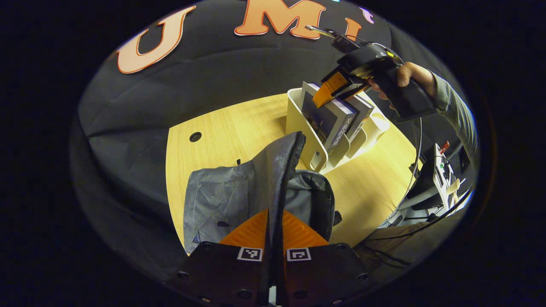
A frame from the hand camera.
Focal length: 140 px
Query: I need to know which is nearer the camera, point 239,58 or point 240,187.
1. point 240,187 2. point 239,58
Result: 1. point 240,187
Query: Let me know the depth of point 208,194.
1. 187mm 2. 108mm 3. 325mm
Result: 3. 325mm
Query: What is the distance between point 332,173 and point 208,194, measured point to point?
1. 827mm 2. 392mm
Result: 2. 392mm
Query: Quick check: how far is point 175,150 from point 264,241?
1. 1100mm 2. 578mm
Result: 2. 578mm
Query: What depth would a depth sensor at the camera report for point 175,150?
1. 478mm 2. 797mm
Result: 1. 478mm
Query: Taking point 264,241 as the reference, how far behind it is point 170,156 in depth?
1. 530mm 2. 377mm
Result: 2. 377mm
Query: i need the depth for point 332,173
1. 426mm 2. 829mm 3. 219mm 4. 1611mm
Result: 1. 426mm
